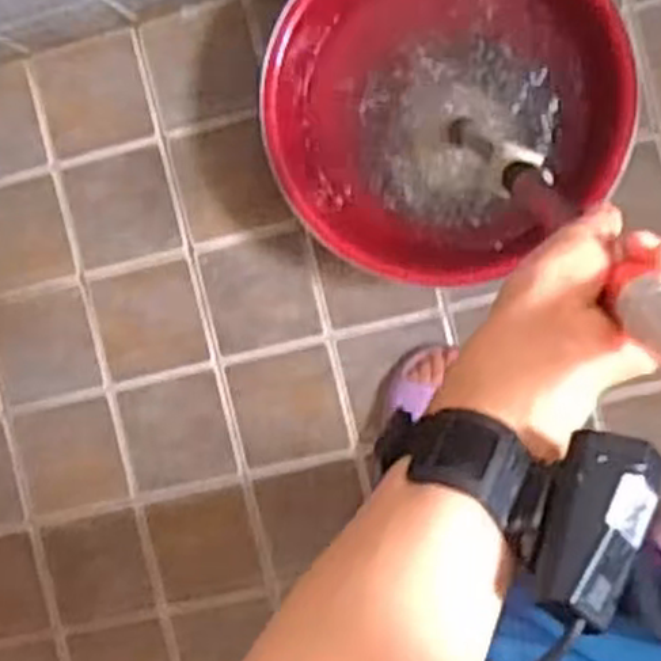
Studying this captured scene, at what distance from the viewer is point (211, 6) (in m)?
1.224

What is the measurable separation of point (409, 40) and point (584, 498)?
2.896ft

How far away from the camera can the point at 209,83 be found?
124.6 cm

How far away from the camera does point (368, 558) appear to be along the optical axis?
35.9 cm

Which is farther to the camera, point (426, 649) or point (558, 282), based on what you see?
point (558, 282)

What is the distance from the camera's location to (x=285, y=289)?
125.7 cm

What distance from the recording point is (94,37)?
4.006 feet

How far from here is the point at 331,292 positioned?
1.246 m

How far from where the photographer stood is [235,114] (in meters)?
1.259

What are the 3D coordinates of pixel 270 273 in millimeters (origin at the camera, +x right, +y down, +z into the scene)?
(-74, -70, 1260)

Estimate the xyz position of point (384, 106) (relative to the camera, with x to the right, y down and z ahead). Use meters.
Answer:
(0.061, -0.253, 1.154)

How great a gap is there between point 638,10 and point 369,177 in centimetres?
36.6

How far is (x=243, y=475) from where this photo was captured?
1.279m

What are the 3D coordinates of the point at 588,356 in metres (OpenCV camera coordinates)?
(0.109, 0.011, 0.435)

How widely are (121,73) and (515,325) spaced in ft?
3.014

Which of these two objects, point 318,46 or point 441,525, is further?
point 318,46

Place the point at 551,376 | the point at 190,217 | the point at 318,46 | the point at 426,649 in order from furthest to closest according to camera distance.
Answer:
1. the point at 190,217
2. the point at 318,46
3. the point at 551,376
4. the point at 426,649

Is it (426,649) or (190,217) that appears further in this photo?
(190,217)

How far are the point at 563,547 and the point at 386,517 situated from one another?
0.211 feet

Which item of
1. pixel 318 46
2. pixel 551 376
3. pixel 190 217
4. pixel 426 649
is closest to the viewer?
pixel 426 649

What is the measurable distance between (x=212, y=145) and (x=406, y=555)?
96.6 centimetres

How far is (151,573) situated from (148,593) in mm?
28

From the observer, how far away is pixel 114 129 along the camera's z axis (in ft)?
4.091
